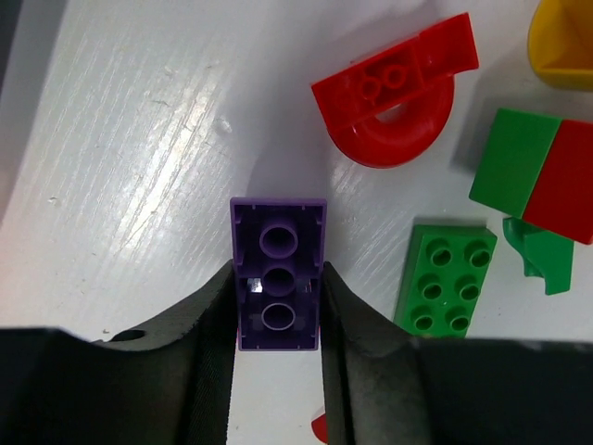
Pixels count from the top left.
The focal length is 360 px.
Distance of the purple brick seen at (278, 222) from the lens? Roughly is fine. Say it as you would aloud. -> Twelve centimetres.
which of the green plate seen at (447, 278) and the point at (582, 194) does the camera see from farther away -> The green plate seen at (447, 278).
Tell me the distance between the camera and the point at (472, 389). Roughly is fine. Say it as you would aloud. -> Three centimetres.
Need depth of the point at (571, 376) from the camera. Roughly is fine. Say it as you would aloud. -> Three centimetres.
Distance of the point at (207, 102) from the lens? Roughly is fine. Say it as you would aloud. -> Twelve centimetres.
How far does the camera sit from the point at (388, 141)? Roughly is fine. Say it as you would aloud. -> Twelve centimetres.
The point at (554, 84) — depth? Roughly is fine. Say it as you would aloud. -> Twelve centimetres.
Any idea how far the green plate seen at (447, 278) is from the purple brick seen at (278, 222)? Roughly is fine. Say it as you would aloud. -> Eight centimetres.
